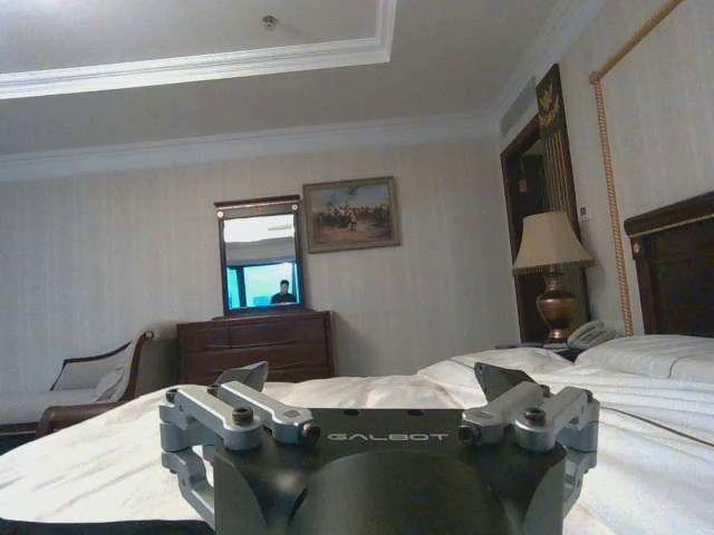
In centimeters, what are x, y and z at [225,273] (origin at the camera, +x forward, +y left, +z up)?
(371.9, 107.8, -2.9)

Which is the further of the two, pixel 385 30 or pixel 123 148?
pixel 123 148

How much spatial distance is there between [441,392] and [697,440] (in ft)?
2.52

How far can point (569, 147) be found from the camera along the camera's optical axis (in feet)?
8.47

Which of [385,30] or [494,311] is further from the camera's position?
[494,311]

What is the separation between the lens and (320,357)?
3199 millimetres

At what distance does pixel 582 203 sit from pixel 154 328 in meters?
2.88

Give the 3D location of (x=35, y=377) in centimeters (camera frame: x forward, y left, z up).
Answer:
(369.1, 271.3, -91.7)

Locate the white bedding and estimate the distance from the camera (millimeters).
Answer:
(100, 457), 933 millimeters

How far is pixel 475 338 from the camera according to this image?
3.67m

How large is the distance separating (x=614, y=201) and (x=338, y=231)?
2.14m

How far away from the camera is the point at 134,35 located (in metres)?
2.55

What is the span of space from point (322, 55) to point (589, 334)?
7.579ft

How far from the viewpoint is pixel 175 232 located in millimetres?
3790

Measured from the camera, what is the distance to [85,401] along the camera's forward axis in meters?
3.02

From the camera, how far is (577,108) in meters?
2.44

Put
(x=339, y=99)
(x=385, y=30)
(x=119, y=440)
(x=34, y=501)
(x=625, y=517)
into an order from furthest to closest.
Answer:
(x=339, y=99)
(x=385, y=30)
(x=119, y=440)
(x=34, y=501)
(x=625, y=517)

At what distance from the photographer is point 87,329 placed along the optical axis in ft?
12.23
